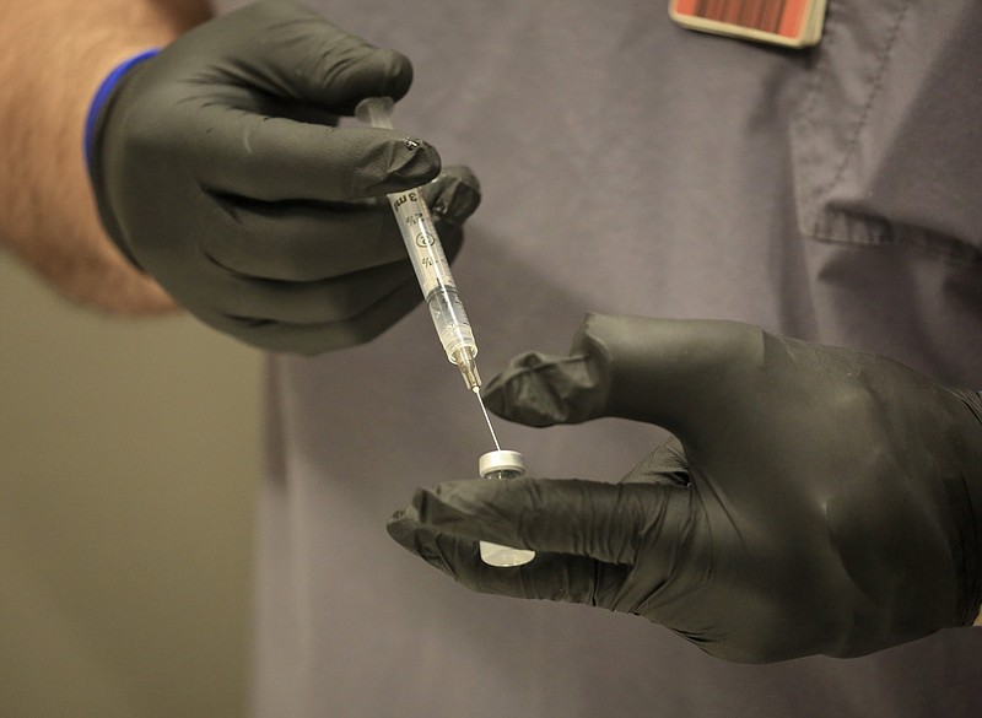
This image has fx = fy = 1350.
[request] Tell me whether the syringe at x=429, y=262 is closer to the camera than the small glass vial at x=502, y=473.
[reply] No
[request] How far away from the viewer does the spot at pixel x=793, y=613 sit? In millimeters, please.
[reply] Approx. 347 mm
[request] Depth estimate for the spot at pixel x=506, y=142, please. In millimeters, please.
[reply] Approx. 486 mm
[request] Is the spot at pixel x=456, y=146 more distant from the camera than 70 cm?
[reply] No
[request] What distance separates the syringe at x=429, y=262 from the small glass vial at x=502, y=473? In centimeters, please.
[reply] Approx. 9.1 cm
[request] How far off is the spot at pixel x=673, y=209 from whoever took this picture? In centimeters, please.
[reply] Approx. 47.2 cm
